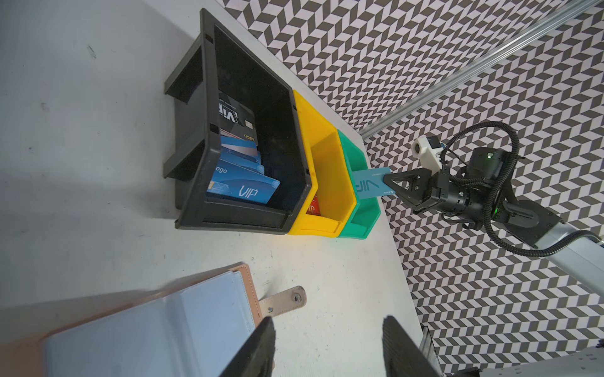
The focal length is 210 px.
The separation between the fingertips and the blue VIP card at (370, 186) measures 35 cm.
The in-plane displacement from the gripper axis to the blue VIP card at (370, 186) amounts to 10 cm right and 8 cm down.
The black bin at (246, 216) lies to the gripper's left.
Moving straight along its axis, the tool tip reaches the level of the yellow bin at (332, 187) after 28 cm.
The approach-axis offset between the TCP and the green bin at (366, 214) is 34 cm.
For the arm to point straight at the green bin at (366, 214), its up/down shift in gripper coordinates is 15 cm down.
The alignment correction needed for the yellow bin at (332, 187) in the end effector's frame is 2 cm right and 6 cm down.
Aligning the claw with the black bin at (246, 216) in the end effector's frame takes 7 cm left and 2 cm down.
